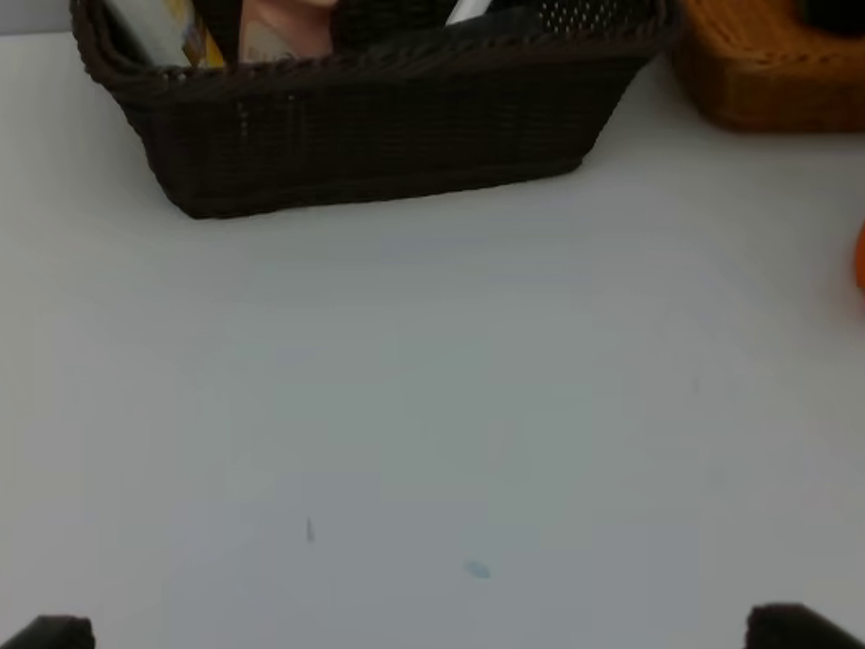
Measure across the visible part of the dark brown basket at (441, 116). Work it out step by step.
Actual span ≈ 19.9 cm
Opposite edges: (121, 107), (614, 107)
Apparent span = 614 − 121 = 493 px
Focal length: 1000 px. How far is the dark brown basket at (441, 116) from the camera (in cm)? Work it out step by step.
Depth = focal length × actual span / apparent span = 1000 × 19.9 / 493 = 40.4 cm
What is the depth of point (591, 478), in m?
0.356
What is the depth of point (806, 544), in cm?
34.4
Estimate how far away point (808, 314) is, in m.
0.417
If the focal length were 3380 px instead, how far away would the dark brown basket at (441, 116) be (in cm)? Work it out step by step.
Depth = focal length × actual span / apparent span = 3380 × 19.9 / 493 = 136.4 cm
